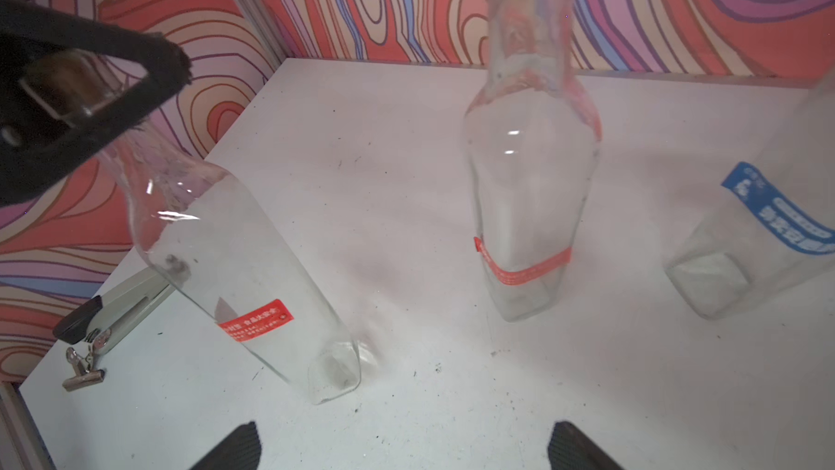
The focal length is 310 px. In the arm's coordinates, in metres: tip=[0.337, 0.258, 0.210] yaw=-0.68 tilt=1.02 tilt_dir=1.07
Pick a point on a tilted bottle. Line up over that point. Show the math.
Tilted bottle: at (227, 254)
Going straight down, the gripper lands at: (473, 455)
Offset right in the picture ≈ -0.111 m
Offset up in the picture ≈ 0.088 m
Picture right, in the arm's axes = (cos(yaw), sin(yaw)) = (cos(-0.68), sin(-0.68)) = (0.778, -0.629)
Picture up, in the arm's axes = (-sin(yaw), cos(yaw)) = (0.629, 0.778)
Move = offset right · picture right + offset up · picture up = -0.111 · (0.778, -0.629) + 0.088 · (0.629, 0.778) = (-0.031, 0.138) m
Target = tip + move = (0.337, 0.258) + (-0.031, 0.138) = (0.306, 0.396) m
Distance to move = √((-0.031)² + 0.138²) = 0.141 m
Lined up before moving (within 0.02 m)? 0.141 ≥ 0.02, so no
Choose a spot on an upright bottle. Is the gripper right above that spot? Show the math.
Upright bottle: at (526, 177)
Going straight down, the gripper lands at: (473, 455)
Offset right in the picture ≈ 0.052 m
Offset up in the picture ≈ 0.104 m
Picture right, in the arm's axes = (cos(yaw), sin(yaw)) = (cos(-0.68), sin(-0.68)) = (0.778, -0.629)
Picture up, in the arm's axes = (-sin(yaw), cos(yaw)) = (0.629, 0.778)
Move = offset right · picture right + offset up · picture up = 0.052 · (0.778, -0.629) + 0.104 · (0.629, 0.778) = (0.106, 0.048) m
Target = tip + move = (0.337, 0.258) + (0.106, 0.048) = (0.443, 0.306) m
Distance to move = √(0.106² + 0.048²) = 0.116 m
Lined up (within 0.02 m)? 0.116 ≥ 0.02, so no
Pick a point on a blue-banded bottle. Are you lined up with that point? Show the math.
Blue-banded bottle: at (772, 217)
Going straight down, the gripper lands at: (473, 455)
Offset right in the picture ≈ 0.179 m
Offset up in the picture ≈ 0.101 m
Picture right, in the arm's axes = (cos(yaw), sin(yaw)) = (cos(-0.68), sin(-0.68)) = (0.778, -0.629)
Picture up, in the arm's axes = (-sin(yaw), cos(yaw)) = (0.629, 0.778)
Move = offset right · picture right + offset up · picture up = 0.179 · (0.778, -0.629) + 0.101 · (0.629, 0.778) = (0.203, -0.034) m
Target = tip + move = (0.337, 0.258) + (0.203, -0.034) = (0.540, 0.224) m
Distance to move = √(0.203² + (-0.034)²) = 0.206 m
Lined up (within 0.02 m)? 0.206 ≥ 0.02, so no
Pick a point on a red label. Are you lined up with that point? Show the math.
Red label: at (255, 320)
Going straight down, the gripper lands at: (473, 455)
Offset right in the picture ≈ -0.120 m
Offset up in the picture ≈ 0.067 m
Picture right, in the arm's axes = (cos(yaw), sin(yaw)) = (cos(-0.68), sin(-0.68)) = (0.778, -0.629)
Picture up, in the arm's axes = (-sin(yaw), cos(yaw)) = (0.629, 0.778)
Move = offset right · picture right + offset up · picture up = -0.120 · (0.778, -0.629) + 0.067 · (0.629, 0.778) = (-0.051, 0.128) m
Target = tip + move = (0.337, 0.258) + (-0.051, 0.128) = (0.286, 0.386) m
Distance to move = √((-0.051)² + 0.128²) = 0.138 m
Lined up (within 0.02 m)? 0.138 ≥ 0.02, so no
